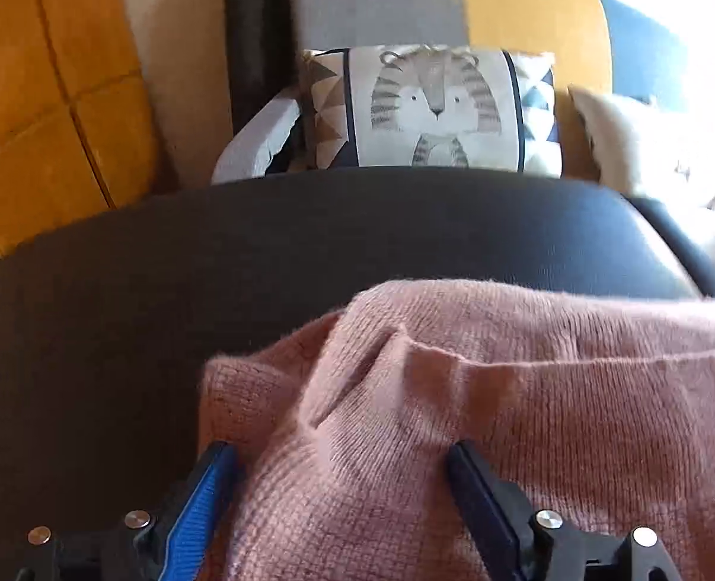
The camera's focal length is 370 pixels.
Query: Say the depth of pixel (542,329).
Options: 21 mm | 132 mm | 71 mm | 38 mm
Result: 132 mm
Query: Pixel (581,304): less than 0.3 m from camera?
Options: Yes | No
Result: Yes
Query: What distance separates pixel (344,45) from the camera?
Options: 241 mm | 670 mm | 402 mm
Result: 670 mm
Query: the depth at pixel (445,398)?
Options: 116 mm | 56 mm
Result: 116 mm
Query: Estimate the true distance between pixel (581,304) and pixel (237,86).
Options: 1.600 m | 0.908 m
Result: 0.908 m
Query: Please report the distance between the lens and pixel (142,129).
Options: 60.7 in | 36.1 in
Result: 36.1 in
